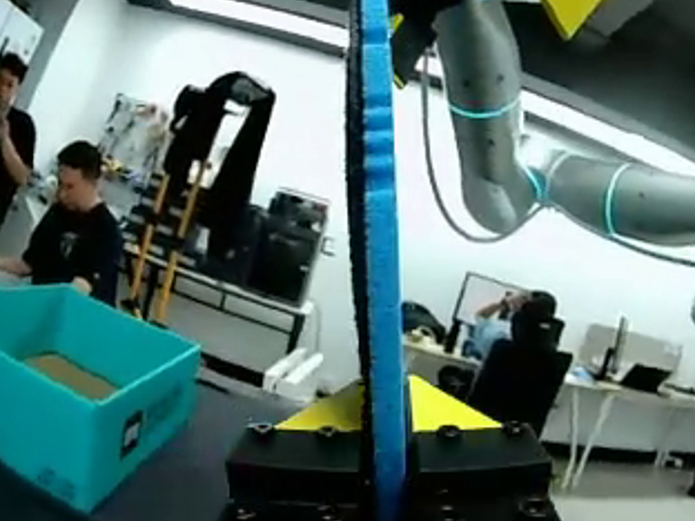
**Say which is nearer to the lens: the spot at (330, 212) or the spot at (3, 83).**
Looking at the spot at (330, 212) and the spot at (3, 83), what sits nearer the lens is the spot at (3, 83).

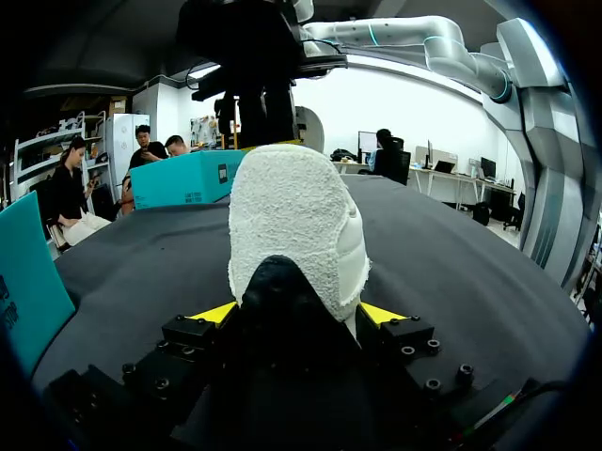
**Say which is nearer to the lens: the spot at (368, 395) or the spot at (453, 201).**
Looking at the spot at (368, 395) and the spot at (453, 201), what sits nearer the lens is the spot at (368, 395).

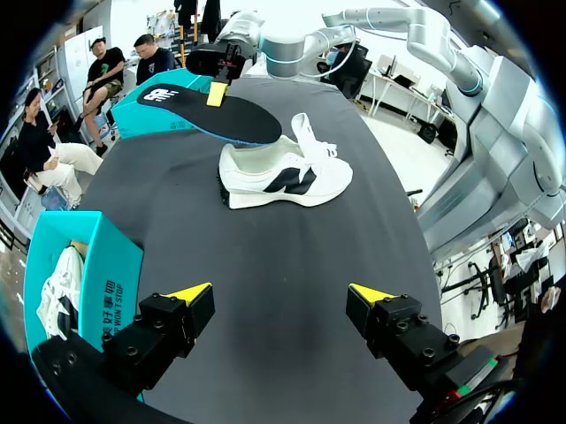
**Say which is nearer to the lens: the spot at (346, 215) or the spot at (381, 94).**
Looking at the spot at (346, 215) and the spot at (381, 94), what sits nearer the lens is the spot at (346, 215).

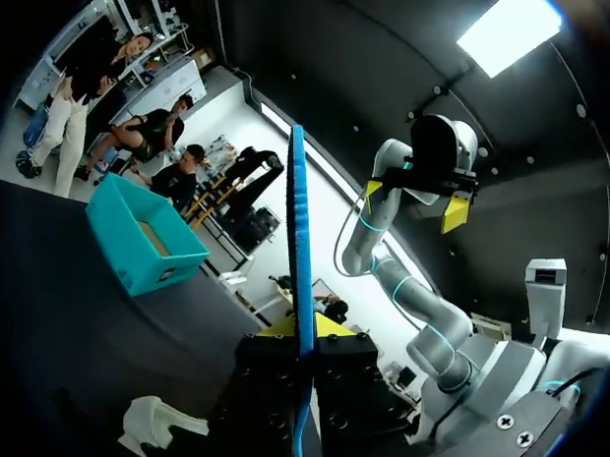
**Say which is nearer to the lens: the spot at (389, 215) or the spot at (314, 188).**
Looking at the spot at (389, 215) and the spot at (314, 188), what sits nearer the lens is the spot at (389, 215).

